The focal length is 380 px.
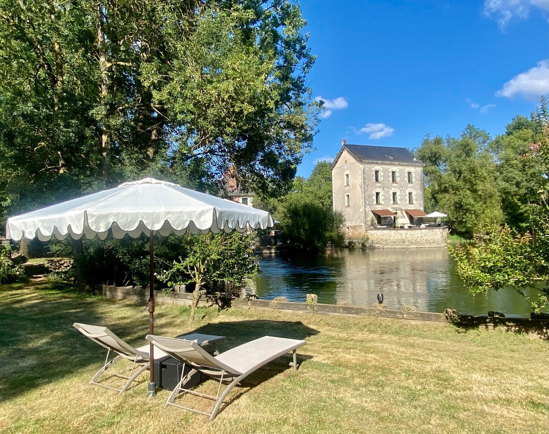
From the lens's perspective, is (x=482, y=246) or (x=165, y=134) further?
(x=165, y=134)

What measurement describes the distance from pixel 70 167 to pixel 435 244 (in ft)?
118

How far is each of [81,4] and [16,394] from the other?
32.5 ft

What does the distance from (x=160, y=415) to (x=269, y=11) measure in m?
13.9

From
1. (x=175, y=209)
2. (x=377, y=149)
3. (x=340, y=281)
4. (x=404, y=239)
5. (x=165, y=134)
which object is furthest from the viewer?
(x=377, y=149)

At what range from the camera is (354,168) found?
4447 cm

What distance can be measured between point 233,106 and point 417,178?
40680 millimetres

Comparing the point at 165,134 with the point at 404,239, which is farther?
the point at 404,239

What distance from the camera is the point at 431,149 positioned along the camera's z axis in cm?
5738

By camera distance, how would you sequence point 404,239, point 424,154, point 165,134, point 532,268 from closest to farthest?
1. point 532,268
2. point 165,134
3. point 404,239
4. point 424,154

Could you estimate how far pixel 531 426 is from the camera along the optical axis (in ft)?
10.7

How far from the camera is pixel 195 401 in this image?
393 cm

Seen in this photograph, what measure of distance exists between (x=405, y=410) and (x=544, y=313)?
167 inches

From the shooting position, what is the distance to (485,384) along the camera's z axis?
4242 mm

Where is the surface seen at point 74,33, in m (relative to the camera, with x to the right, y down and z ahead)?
(-5.18, -4.75, 9.88)

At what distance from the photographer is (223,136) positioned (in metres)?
10.8

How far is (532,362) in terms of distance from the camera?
500 cm

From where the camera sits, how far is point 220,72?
10438 millimetres

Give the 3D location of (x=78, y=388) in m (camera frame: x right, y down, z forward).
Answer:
(-2.19, 1.92, 4.26)

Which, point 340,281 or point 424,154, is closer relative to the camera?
point 340,281

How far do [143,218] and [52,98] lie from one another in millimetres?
8973

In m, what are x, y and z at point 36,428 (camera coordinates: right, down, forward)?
(-2.11, 1.88, 3.38)

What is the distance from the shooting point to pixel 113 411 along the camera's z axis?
3719 mm
